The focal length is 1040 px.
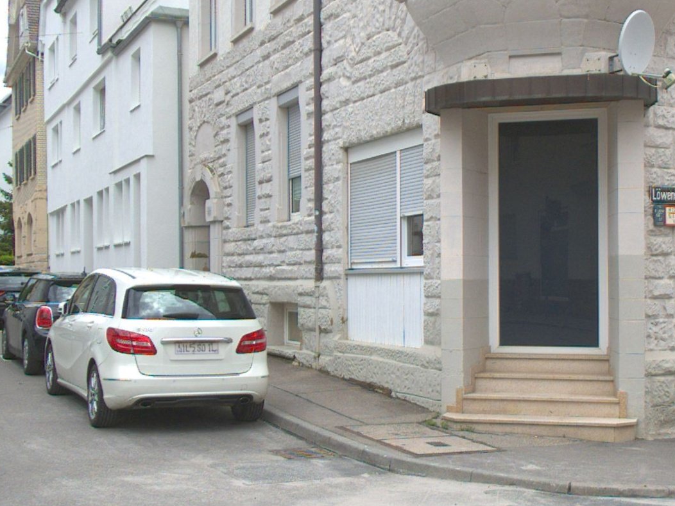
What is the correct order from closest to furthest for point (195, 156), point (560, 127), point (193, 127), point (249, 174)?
point (560, 127), point (249, 174), point (195, 156), point (193, 127)

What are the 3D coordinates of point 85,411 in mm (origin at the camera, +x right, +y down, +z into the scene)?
(-2817, 1695, 11749)

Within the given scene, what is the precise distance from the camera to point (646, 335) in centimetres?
988

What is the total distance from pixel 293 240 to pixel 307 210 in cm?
61

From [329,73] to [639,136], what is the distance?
207 inches

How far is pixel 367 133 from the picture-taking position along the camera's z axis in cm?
1302

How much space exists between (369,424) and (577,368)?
2208 mm

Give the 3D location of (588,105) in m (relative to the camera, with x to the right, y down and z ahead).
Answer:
(2.63, -1.48, 10.76)

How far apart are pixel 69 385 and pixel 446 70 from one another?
220 inches

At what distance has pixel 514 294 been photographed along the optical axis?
1091 centimetres

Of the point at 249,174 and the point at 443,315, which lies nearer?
the point at 443,315

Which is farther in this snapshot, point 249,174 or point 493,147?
point 249,174

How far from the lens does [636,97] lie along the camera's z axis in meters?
9.53

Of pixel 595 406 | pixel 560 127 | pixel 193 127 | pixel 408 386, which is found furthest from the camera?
pixel 193 127

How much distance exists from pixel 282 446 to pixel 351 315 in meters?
4.10

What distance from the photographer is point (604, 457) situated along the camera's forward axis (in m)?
8.93

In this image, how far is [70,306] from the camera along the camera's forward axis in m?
12.5

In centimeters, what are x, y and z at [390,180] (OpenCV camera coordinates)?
(65, -84, 1267)

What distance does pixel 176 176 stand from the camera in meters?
24.2

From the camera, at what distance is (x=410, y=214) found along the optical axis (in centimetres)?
1208

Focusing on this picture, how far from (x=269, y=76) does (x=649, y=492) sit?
33.9 feet

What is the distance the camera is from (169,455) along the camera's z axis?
9301 millimetres

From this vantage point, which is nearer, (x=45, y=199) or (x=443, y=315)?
(x=443, y=315)
